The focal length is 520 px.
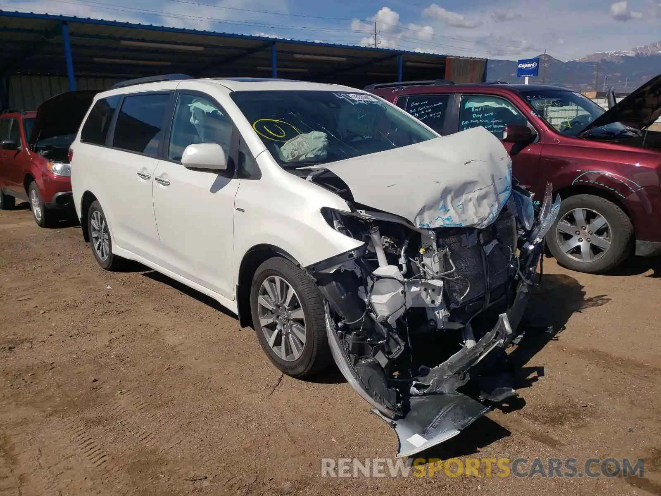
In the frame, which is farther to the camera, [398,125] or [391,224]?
[398,125]

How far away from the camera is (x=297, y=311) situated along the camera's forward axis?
3291mm

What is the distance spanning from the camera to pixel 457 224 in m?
2.97

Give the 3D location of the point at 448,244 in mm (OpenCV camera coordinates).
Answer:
(688, -23, 3064)

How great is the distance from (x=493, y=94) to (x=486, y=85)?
10.0 inches

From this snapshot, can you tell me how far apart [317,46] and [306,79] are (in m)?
7.44

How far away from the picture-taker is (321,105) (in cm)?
415

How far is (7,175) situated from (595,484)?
10.2 metres

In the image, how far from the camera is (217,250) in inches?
151

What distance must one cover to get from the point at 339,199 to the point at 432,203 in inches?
20.9

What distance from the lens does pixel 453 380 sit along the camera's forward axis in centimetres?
292

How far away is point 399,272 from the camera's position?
2824 millimetres

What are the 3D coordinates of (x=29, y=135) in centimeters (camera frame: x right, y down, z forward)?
(-496, -186, 864)

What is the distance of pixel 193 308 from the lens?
4832 mm

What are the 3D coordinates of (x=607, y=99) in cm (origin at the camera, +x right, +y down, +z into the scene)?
(373, -200, 706)

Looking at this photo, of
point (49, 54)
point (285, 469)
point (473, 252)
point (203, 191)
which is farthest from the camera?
point (49, 54)

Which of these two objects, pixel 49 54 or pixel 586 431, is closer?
pixel 586 431

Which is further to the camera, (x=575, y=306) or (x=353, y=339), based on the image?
(x=575, y=306)

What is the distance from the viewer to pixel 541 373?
352 cm

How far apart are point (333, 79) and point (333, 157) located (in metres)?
21.4

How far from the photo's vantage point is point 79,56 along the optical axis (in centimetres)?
1706

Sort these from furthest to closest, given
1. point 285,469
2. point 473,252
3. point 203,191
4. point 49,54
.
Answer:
point 49,54, point 203,191, point 473,252, point 285,469

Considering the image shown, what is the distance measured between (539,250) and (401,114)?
68.1 inches
